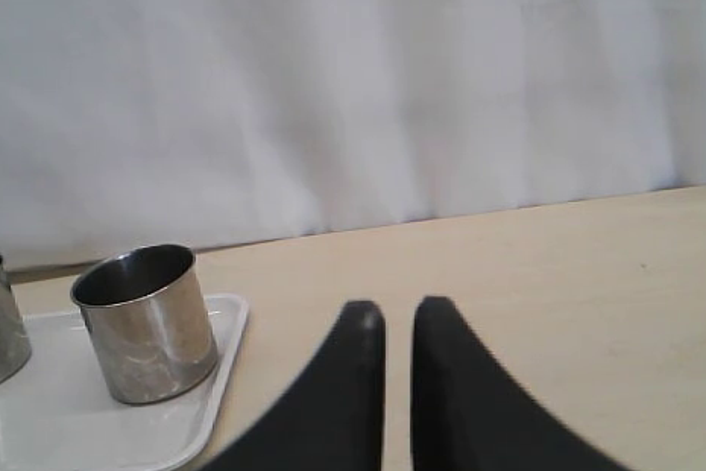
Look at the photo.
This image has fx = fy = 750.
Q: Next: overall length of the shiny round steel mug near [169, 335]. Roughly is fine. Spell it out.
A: Eleven centimetres
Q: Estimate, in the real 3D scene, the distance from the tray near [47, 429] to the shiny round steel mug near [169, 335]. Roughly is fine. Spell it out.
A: Ten centimetres
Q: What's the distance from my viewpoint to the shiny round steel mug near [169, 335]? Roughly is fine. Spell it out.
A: Fifty centimetres
